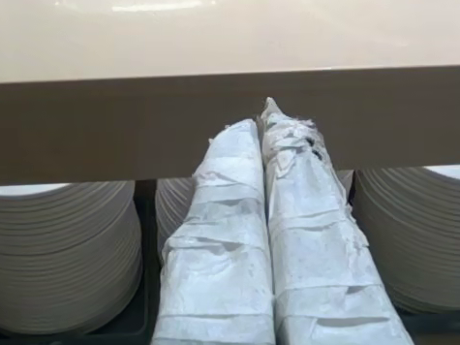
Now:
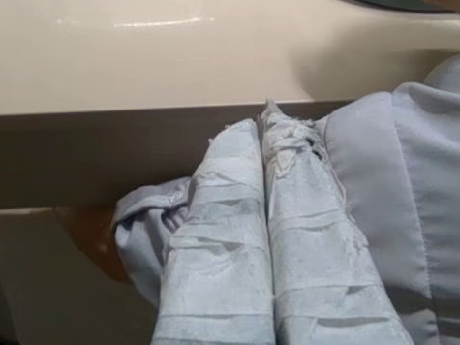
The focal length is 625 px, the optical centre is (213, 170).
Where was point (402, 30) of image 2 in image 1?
[413, 4]
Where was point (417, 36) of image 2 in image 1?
[429, 9]
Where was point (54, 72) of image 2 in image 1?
[49, 42]
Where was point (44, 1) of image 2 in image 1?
out of view
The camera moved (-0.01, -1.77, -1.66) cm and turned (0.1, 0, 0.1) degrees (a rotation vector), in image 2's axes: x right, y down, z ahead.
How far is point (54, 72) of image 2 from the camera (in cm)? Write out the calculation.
Same point in image 1: (49, 42)
Lens distortion: small
Corrected for the turn = (49, 42) rotated by (-0.1, 0, -0.1) degrees = (49, 43)
Disparity in y = 43 - 72 = -29 px
Pixels from centre = 43 - 170 = -127 px
Depth = (focal length * move down - pixels from centre * move ahead) / disparity = (625 * (-1.77) - (-127) * (-1.66)) / (-29) = (-1106.25 - 210.82) / (-29) = -1317.07 / (-29) = 45.4 cm
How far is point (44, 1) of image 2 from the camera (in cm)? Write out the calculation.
Same point in image 1: out of view, so can't triangulate
Depth by eye ~ 55.0 cm
